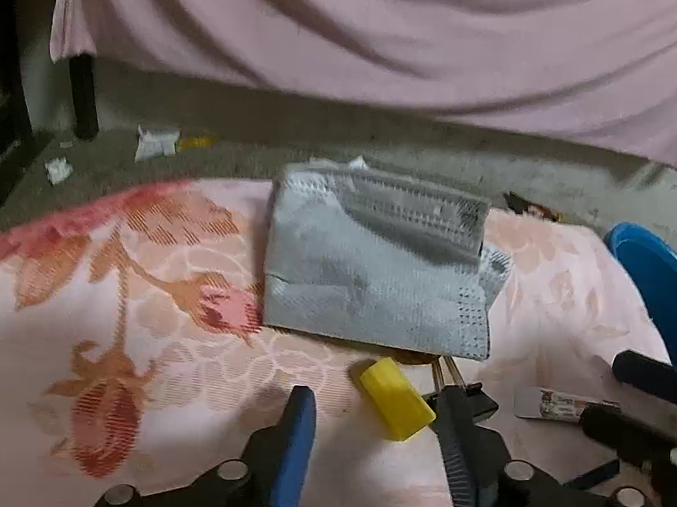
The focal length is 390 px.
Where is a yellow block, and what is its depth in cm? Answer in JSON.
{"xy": [396, 398], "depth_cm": 13.3}
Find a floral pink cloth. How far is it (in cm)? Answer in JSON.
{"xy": [105, 350], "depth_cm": 10.9}
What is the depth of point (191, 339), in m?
0.125
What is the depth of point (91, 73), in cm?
68.2
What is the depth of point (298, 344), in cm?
14.1
